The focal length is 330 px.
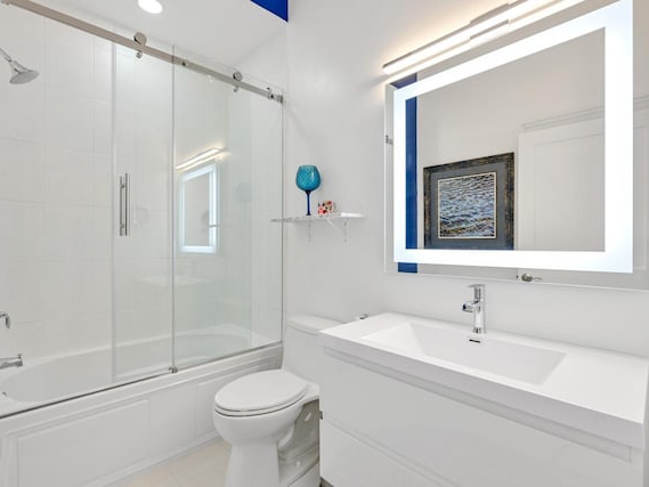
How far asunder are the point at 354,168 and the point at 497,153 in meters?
0.75

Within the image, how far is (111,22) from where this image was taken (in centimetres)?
216

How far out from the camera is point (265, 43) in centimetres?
246

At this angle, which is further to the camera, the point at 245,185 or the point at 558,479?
the point at 245,185

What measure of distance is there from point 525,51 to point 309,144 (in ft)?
4.00

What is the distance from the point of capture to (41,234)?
197cm

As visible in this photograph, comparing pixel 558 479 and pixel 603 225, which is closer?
pixel 558 479

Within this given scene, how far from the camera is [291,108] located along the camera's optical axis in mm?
2271

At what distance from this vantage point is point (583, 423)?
2.27 feet

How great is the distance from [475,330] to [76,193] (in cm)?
242

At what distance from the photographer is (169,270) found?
2.24 meters

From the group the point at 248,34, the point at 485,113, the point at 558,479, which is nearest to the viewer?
the point at 558,479

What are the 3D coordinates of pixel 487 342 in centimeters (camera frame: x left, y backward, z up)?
(-57, -118, -35)

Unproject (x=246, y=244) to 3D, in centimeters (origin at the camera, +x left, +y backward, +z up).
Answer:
(55, -232, -1)

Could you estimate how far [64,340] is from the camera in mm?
2043

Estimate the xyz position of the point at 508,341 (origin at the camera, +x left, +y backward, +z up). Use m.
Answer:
(-0.62, -1.14, -0.33)

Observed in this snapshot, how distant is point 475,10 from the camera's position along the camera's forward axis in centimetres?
133

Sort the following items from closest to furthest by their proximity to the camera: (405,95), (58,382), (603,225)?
(603,225), (405,95), (58,382)

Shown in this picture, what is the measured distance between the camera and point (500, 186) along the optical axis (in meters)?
1.24

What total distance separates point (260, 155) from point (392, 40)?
1140 millimetres

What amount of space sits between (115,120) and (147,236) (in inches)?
31.8

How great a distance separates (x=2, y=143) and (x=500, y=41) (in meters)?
2.58

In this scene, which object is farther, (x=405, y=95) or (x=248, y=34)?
(x=248, y=34)
